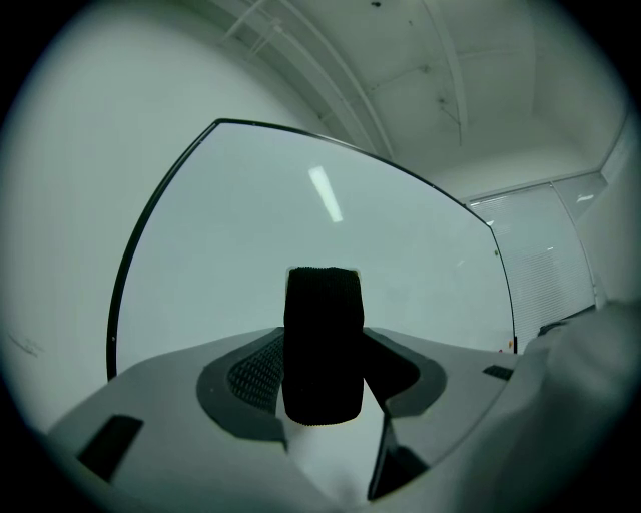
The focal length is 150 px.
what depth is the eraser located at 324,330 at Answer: About 0.087 m from the camera.
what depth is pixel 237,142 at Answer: About 0.223 m from the camera.
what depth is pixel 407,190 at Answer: About 0.324 m from the camera.
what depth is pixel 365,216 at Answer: About 0.245 m from the camera.
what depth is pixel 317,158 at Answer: About 0.264 m from the camera.
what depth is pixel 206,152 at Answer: About 0.196 m from the camera.
